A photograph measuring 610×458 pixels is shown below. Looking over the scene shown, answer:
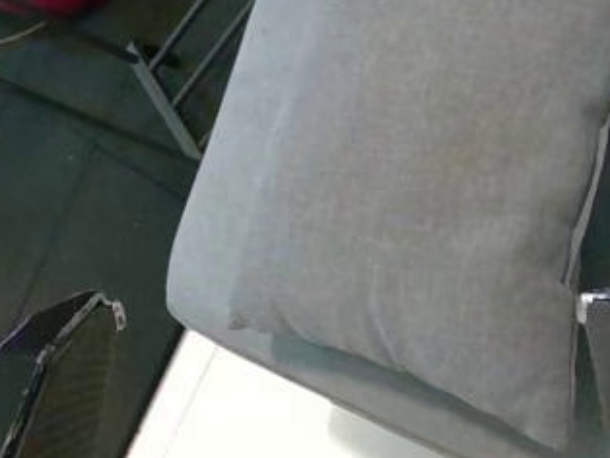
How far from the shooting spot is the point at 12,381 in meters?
0.083

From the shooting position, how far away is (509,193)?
1.573 feet

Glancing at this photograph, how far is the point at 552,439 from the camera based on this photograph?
1.536ft

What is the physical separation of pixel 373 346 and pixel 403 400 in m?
0.092

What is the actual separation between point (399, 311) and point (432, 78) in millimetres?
151

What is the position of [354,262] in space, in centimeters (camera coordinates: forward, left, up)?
(53.8, -3.3, -2.2)

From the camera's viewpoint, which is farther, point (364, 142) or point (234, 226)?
point (234, 226)

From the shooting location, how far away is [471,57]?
0.509m

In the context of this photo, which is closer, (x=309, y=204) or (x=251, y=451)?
(x=309, y=204)

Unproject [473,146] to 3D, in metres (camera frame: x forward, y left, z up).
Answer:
(0.496, -0.103, 0.051)

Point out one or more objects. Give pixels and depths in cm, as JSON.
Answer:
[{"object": "pillow", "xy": [484, 101], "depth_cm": 49.8}]

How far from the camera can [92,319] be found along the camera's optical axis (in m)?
0.101

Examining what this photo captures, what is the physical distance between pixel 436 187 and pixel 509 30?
4.19 inches

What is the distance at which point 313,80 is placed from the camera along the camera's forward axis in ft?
1.957

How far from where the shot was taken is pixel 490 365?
47.8 centimetres

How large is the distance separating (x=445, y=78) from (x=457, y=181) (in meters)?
0.069

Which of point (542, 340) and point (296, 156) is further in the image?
point (296, 156)

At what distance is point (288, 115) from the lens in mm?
614
